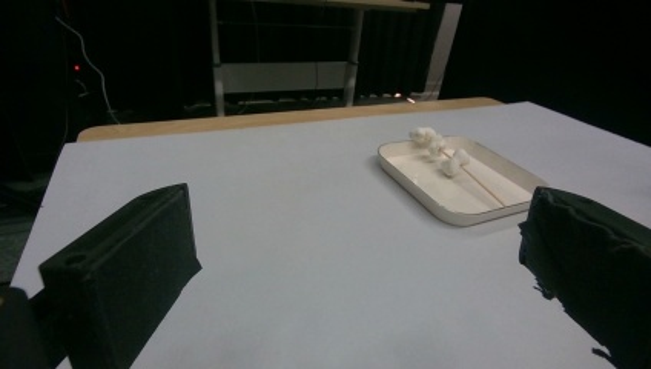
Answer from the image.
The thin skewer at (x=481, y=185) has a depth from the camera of 376 mm.
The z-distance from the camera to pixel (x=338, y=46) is 1993 mm.
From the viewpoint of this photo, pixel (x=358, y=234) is 289 mm away.
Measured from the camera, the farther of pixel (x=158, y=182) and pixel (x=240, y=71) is pixel (x=240, y=71).
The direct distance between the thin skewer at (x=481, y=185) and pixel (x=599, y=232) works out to 336 mm.
